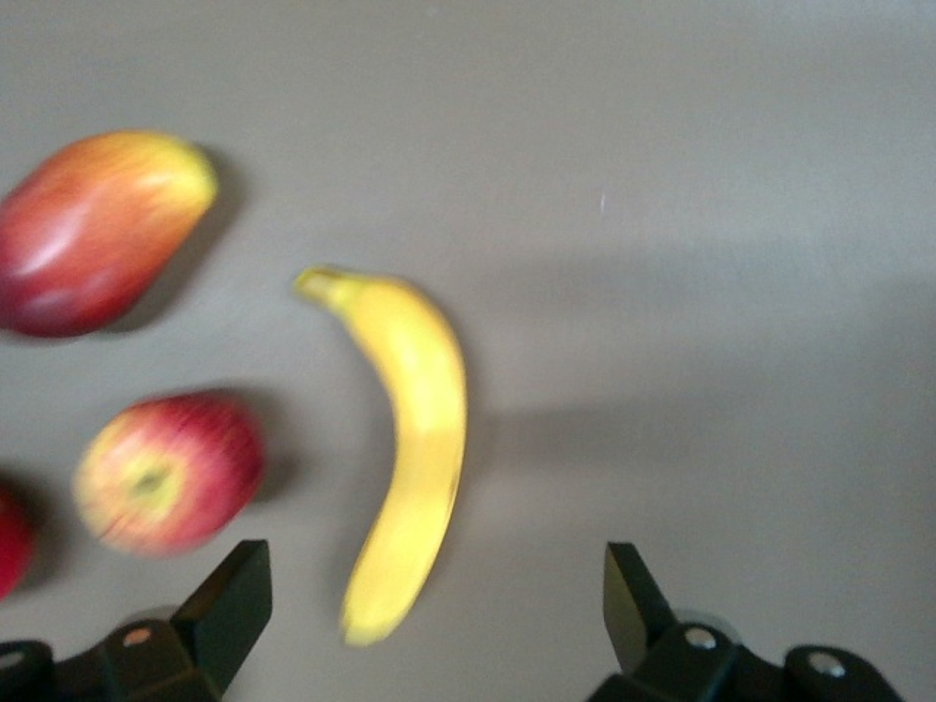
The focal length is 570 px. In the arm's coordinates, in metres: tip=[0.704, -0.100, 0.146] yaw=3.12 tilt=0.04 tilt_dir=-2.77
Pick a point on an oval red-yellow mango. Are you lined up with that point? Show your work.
Oval red-yellow mango: pixel (95, 227)
Where the gripper would land: (442, 471)
Offset right in the image ≈ -0.143 m
Offset up in the image ≈ 0.114 m
Image right, in the arm's axes = (cos(yaw), sin(yaw)) = (cos(3.12), sin(3.12)) = (-1.000, 0.022)
Image up, in the arm's axes = (-sin(yaw), cos(yaw)) = (-0.022, -1.000)
Move = offset right × image right + offset up × image up = -0.143 × (-1.000, 0.022) + 0.114 × (-0.022, -1.000) = (0.140, -0.117) m
New position = tip + move = (0.704, -0.100) + (0.140, -0.117) = (0.844, -0.217) m
Length of the move = √(0.140² + (-0.117)²) = 0.182 m
Lined up (within 0.02 m)? 0.182 ≥ 0.02, so no
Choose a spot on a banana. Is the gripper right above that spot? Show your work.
Banana: pixel (413, 439)
Where the gripper would land: (442, 471)
Offset right in the image ≈ -0.014 m
Offset up in the image ≈ 0.016 m
Image right, in the arm's axes = (cos(yaw), sin(yaw)) = (cos(3.12), sin(3.12)) = (-1.000, 0.022)
Image up, in the arm's axes = (-sin(yaw), cos(yaw)) = (-0.022, -1.000)
Move = offset right × image right + offset up × image up = -0.014 × (-1.000, 0.022) + 0.016 × (-0.022, -1.000) = (0.014, -0.016) m
New position = tip + move = (0.704, -0.100) + (0.014, -0.016) = (0.718, -0.116) m
Length of the move = √(0.014² + (-0.016)²) = 0.021 m
Lined up (within 0.02 m)? 0.021 ≥ 0.02, so no
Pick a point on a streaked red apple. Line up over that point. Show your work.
Streaked red apple: pixel (170, 473)
Where the gripper would land: (442, 471)
Offset right in the image ≈ -0.114 m
Offset up in the image ≈ 0.010 m
Image right, in the arm's axes = (cos(yaw), sin(yaw)) = (cos(3.12), sin(3.12)) = (-1.000, 0.022)
Image up, in the arm's axes = (-sin(yaw), cos(yaw)) = (-0.022, -1.000)
Move = offset right × image right + offset up × image up = -0.114 × (-1.000, 0.022) + 0.010 × (-0.022, -1.000) = (0.114, -0.013) m
New position = tip + move = (0.704, -0.100) + (0.114, -0.013) = (0.818, -0.113) m
Length of the move = √(0.114² + (-0.013)²) = 0.115 m
Lined up before moving (within 0.02 m)? 0.115 ≥ 0.02, so no
